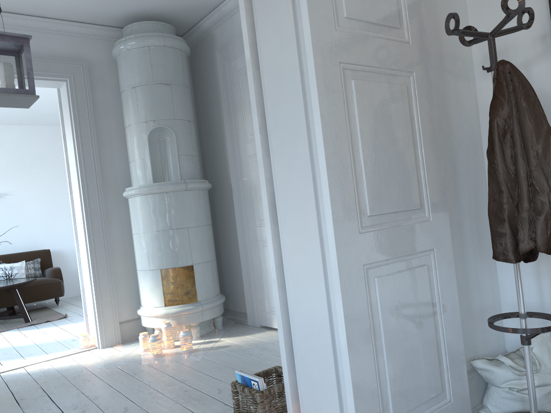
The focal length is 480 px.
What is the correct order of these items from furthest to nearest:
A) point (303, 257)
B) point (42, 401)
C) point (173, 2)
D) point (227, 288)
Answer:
point (227, 288)
point (173, 2)
point (42, 401)
point (303, 257)

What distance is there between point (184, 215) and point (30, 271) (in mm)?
4195

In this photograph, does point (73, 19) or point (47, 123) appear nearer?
point (73, 19)

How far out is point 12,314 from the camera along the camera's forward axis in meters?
6.51

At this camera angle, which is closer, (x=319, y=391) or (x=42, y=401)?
(x=319, y=391)

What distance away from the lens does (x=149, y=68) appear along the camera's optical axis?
400cm

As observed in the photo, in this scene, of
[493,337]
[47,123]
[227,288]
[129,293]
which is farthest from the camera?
[47,123]

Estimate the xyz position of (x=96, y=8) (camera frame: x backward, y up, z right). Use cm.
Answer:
(-389, 169, -146)

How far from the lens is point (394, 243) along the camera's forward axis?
70.2 inches

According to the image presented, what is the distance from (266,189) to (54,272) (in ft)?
19.6

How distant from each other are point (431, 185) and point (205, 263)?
2.54 m

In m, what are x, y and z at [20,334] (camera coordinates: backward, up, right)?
(-5.14, -1.29, -2.75)

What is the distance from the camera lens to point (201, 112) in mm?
4745

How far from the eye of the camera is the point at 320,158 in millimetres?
1622

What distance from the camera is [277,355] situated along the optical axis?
131 inches

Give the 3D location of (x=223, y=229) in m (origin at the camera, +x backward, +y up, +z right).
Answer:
(-4.63, -0.14, -0.50)

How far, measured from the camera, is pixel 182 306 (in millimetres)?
3952

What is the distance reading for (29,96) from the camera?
2.39 metres

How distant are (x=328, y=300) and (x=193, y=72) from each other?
369 cm

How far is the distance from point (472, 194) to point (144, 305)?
113 inches

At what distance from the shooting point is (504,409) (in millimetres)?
2051

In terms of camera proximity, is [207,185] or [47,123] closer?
[207,185]

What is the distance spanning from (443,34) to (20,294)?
222 inches
